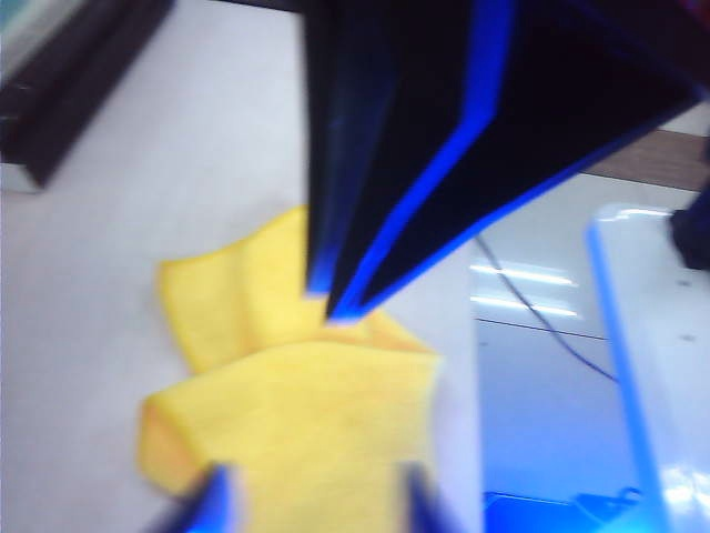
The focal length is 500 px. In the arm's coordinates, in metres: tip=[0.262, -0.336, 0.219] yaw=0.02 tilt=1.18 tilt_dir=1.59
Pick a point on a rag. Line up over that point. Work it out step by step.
Rag: pixel (301, 422)
Spot straight below the gripper: below the image
Offset right in the image ≈ -0.021 m
Offset up in the image ≈ 0.070 m
Image right, in the arm's axes = (cos(yaw), sin(yaw)) = (cos(0.02), sin(0.02)) = (1.000, 0.020)
Image up, in the arm's axes = (-sin(yaw), cos(yaw)) = (-0.020, 1.000)
Move = offset right · image right + offset up · image up = -0.021 · (1.000, 0.020) + 0.070 · (-0.020, 1.000) = (-0.022, 0.070) m
Goal = tip + move = (0.262, -0.336) + (-0.022, 0.070) = (0.240, -0.266) m
Distance to move = √((-0.022)² + 0.070²) = 0.073 m
Lined up before the move (within 0.02 m)? 0.073 ≥ 0.02, so no
